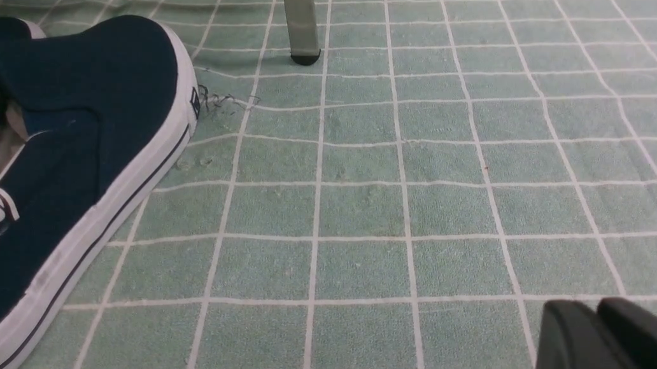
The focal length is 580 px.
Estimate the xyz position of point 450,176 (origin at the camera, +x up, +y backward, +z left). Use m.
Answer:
(0.005, -0.325, -0.069)

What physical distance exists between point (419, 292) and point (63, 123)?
18.8 centimetres

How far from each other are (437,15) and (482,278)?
27.0 cm

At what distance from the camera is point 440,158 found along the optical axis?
338 millimetres

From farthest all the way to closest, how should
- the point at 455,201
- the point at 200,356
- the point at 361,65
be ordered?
the point at 361,65 > the point at 455,201 > the point at 200,356

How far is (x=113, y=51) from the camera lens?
340 mm

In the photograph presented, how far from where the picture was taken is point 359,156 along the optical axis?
0.34 meters

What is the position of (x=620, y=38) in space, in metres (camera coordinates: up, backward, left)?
(0.108, -0.427, -0.216)

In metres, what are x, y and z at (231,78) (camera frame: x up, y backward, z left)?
(0.075, -0.416, 0.069)

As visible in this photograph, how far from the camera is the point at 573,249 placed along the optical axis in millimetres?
280

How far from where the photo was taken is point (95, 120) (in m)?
0.30

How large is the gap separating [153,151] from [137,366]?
0.389 ft

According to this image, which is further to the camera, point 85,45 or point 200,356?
point 85,45

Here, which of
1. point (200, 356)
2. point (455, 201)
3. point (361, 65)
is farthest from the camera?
point (361, 65)

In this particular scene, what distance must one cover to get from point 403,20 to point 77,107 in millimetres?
271

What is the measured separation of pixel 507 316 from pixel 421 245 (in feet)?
0.18

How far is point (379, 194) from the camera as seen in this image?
0.32 m

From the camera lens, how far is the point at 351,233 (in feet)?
0.98

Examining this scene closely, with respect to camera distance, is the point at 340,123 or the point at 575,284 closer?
the point at 575,284

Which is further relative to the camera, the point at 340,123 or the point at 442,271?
the point at 340,123

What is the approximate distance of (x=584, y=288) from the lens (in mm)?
262

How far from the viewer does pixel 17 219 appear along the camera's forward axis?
244 millimetres

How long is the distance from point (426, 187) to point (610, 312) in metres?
0.22
